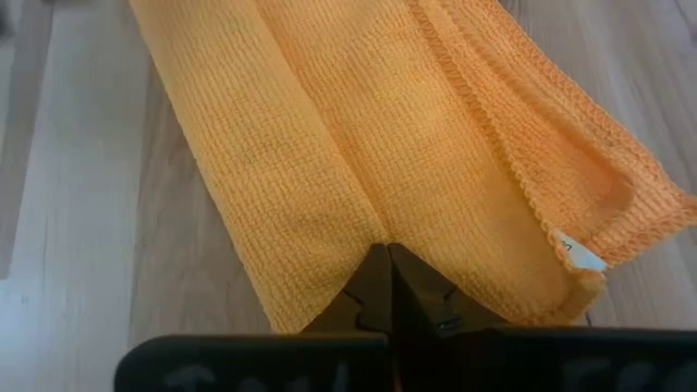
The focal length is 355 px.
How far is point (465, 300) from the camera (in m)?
0.069
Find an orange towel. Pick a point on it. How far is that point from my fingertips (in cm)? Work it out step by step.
Where the fingertips would meet: at (382, 257), depth ≈ 10.9 cm
Orange towel: at (414, 142), depth ≈ 11.2 cm
Ahead = object depth − fingertip depth = 11.2 − 10.9 = 0.3 cm
Right of the fingertips ≈ 1.0 cm
Down from the fingertips ≈ -3.6 cm
Straight-line distance = √(ahead² + right² + down²) = √(0.3² + 1.0² + (-3.6)²) = 3.7 cm
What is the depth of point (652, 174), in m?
0.102
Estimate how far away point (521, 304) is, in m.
0.099
